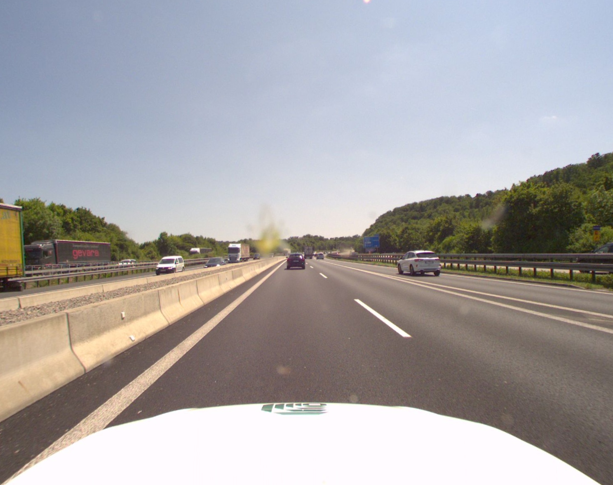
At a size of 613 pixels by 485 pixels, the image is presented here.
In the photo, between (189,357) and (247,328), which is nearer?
(189,357)

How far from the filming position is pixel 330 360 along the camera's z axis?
581cm

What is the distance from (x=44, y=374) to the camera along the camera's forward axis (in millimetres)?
4398

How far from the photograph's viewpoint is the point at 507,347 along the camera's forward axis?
6415 millimetres

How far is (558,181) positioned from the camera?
150 ft

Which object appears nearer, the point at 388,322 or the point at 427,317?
the point at 388,322

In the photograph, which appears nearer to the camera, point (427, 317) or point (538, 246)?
point (427, 317)

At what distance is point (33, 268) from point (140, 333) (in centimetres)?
1318

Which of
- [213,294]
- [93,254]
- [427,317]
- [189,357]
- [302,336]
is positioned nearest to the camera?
[189,357]

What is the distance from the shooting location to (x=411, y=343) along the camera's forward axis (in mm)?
6812

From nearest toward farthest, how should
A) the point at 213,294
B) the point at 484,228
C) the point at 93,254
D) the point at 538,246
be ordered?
the point at 213,294
the point at 538,246
the point at 93,254
the point at 484,228

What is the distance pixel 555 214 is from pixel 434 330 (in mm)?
45297

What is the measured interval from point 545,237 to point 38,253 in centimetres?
4929

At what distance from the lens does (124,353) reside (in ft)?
20.6

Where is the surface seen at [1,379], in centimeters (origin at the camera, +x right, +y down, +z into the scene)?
(-307, 135, 383)

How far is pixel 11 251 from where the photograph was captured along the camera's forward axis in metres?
15.5

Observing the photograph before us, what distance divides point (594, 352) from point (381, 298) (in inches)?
299

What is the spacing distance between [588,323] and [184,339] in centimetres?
816

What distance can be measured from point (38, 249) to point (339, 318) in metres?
14.9

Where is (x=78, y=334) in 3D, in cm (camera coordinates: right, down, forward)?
(-312, 123, 526)

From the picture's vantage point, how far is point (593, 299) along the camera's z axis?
1288 centimetres

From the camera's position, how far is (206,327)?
8.40 metres

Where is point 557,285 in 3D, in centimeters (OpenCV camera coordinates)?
(1120, 191, 1845)
